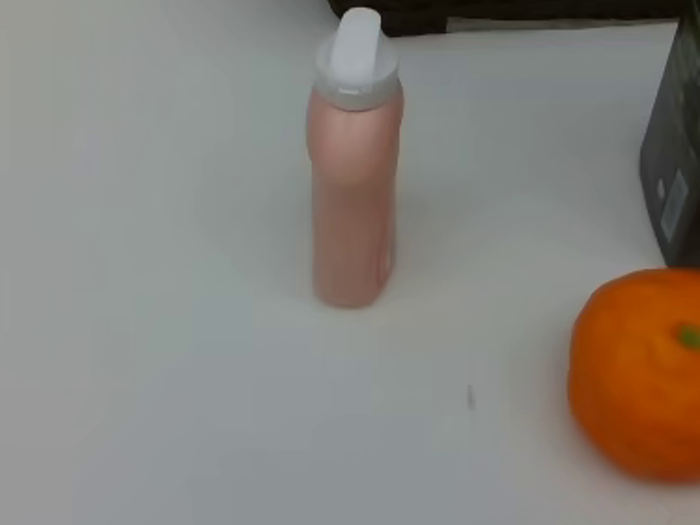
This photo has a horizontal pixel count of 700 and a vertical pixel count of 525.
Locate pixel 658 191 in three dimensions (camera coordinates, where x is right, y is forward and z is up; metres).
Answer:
(0.121, 0.450, 0.028)

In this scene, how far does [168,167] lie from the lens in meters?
0.47

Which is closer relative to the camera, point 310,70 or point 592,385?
point 592,385

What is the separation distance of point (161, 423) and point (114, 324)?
0.156ft

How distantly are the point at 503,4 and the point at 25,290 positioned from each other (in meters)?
0.25

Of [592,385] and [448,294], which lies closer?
[592,385]

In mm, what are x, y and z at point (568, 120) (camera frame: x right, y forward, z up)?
(95, 495, 61)

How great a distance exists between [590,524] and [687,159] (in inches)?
5.36

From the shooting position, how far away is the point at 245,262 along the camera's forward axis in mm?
446

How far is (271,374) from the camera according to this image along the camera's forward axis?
1.361 feet

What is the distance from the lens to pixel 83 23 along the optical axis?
1.731ft

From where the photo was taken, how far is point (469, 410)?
1.336 feet

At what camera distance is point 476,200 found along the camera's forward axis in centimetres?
46.7

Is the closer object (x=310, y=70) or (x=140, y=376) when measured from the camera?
(x=140, y=376)

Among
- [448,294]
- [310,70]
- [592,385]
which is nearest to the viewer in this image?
[592,385]

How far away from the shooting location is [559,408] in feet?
1.34

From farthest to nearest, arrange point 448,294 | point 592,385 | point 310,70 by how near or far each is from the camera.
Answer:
point 310,70 → point 448,294 → point 592,385

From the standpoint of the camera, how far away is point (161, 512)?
1.250ft

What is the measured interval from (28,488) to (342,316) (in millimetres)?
129

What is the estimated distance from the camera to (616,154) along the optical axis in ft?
1.59

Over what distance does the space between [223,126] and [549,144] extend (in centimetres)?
14.1

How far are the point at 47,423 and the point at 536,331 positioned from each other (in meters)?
0.18

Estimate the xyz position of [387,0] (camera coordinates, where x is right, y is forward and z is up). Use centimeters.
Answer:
(1.7, 51.0, 11.7)
